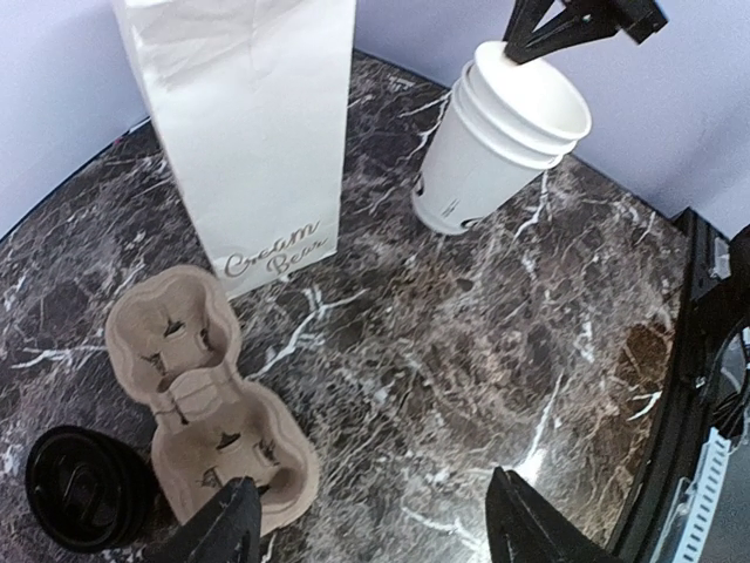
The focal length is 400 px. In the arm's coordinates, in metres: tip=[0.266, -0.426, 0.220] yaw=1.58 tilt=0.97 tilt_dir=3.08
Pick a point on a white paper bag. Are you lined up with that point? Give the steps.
White paper bag: at (243, 79)
Spot straight below the gripper: (344, 503)
Gap right in the picture ≈ -0.063 m
Gap up in the picture ≈ 0.184 m
Picture right, in the arm's axes = (cos(yaw), sin(yaw)) = (cos(1.58), sin(1.58)) = (-0.009, 1.000)
Picture up, in the arm's axes = (-sin(yaw), cos(yaw)) = (-1.000, -0.009)
Move = gap right * picture right + gap up * picture up = -0.063 * (-0.009, 1.000) + 0.184 * (-1.000, -0.009) = (-0.183, -0.065) m
Target = tip + move = (0.266, -0.426) + (-0.183, -0.065) = (0.083, -0.491) m
Length of the move = sqrt((-0.183)^2 + (-0.065)^2) = 0.194 m
Lined up (within 0.02 m)? 0.194 >= 0.02, so no
